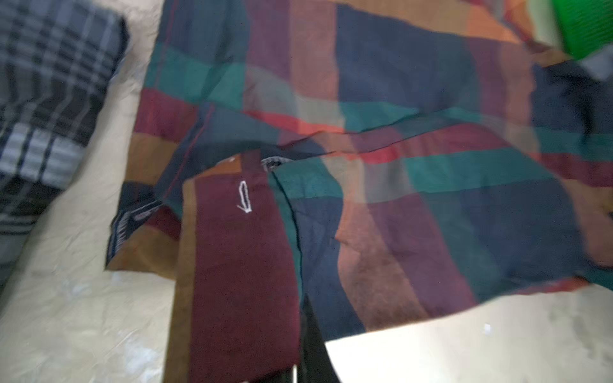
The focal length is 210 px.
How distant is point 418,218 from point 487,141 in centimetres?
12.4

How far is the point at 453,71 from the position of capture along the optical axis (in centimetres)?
26.5

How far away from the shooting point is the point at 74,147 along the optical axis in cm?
14.2

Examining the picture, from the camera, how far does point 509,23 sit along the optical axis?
31.8 centimetres

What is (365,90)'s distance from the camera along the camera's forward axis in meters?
0.230

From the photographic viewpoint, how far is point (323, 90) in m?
0.219

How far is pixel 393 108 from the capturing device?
233mm

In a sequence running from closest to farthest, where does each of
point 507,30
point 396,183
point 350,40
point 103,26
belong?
1. point 103,26
2. point 396,183
3. point 350,40
4. point 507,30

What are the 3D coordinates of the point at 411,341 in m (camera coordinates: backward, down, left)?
(-0.202, 0.138, -0.111)

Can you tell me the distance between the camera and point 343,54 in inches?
9.13

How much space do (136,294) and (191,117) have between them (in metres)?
0.132

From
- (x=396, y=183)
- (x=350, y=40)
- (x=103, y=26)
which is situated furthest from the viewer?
(x=350, y=40)

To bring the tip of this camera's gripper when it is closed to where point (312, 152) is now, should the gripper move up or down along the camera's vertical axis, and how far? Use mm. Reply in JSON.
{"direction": "up", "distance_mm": 77}

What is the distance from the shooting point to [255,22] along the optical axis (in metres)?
0.210

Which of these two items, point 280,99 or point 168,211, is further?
point 280,99

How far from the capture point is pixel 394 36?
0.824 feet

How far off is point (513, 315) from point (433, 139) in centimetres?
20.9

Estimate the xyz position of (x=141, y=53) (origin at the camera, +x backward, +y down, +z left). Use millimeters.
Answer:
(-186, -107, 132)

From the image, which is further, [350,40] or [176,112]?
[350,40]

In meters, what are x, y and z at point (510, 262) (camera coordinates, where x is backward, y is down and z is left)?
(-0.195, 0.066, -0.198)

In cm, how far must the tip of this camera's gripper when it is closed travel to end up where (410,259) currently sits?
13.2

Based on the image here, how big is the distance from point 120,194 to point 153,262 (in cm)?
5.6

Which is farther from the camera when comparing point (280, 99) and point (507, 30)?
point (507, 30)

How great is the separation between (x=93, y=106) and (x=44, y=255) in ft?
0.333

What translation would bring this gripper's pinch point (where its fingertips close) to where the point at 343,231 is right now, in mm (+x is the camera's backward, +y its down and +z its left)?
(-81, -15, -41)

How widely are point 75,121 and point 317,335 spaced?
0.186m

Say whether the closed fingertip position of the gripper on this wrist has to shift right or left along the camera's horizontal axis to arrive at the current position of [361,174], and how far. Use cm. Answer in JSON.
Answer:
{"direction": "right", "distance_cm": 6.2}
